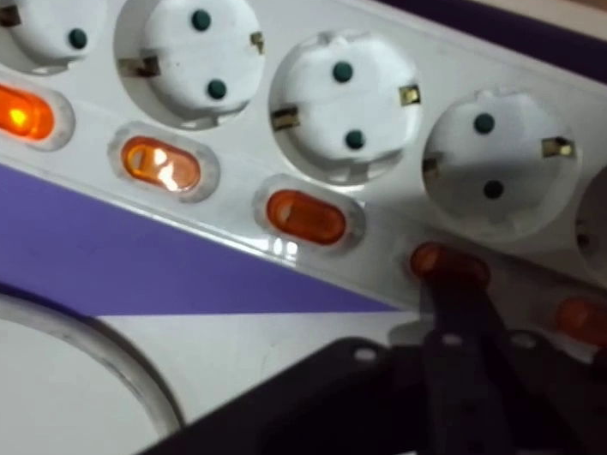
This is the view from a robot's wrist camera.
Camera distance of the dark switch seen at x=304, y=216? Depth: 6.6 inches.
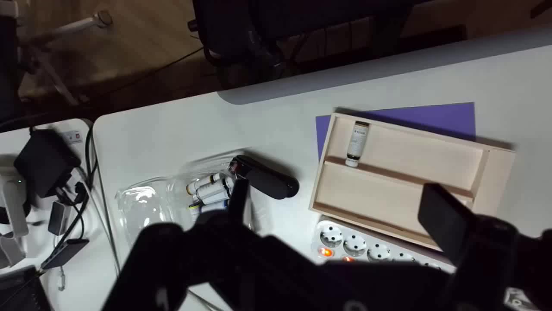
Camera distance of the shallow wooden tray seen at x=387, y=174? Depth: 21.4 inches.
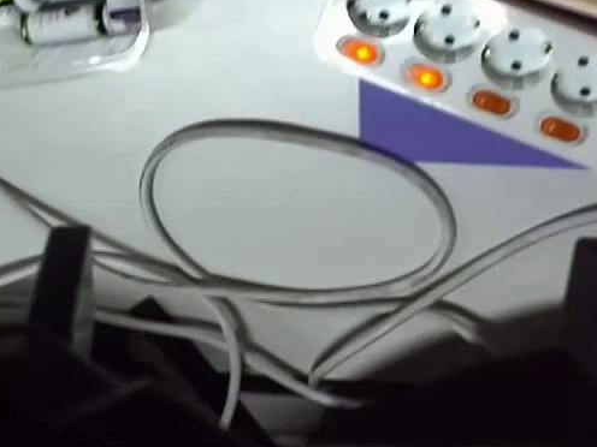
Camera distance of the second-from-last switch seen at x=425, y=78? Depth: 21.5 inches.
